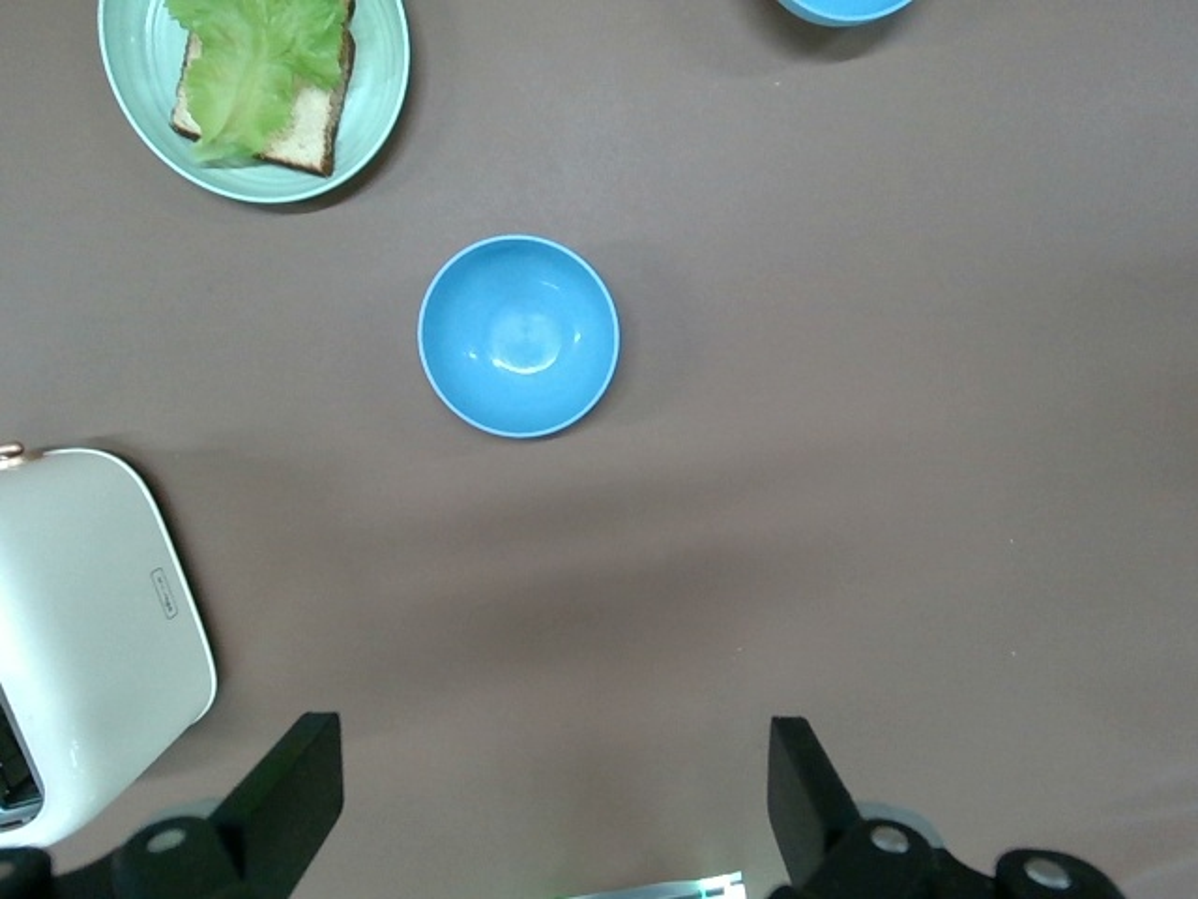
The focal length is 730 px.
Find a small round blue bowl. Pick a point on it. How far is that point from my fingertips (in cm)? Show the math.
Where the fingertips would meet: pixel (559, 732), depth ≈ 16.4 cm
Small round blue bowl: pixel (517, 332), depth ≈ 52.4 cm
Forward = object depth − fingertip depth = 52.4 − 16.4 = 36.0 cm
Right of the fingertips ≈ -5.3 cm
Down from the fingertips ≈ -15.3 cm
Total distance = √(forward² + right² + down²) = √(36.0² + (-5.3)² + (-15.3)²) = 39.5 cm
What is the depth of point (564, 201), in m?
0.522
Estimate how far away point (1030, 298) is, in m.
0.545
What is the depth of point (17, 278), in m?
0.519
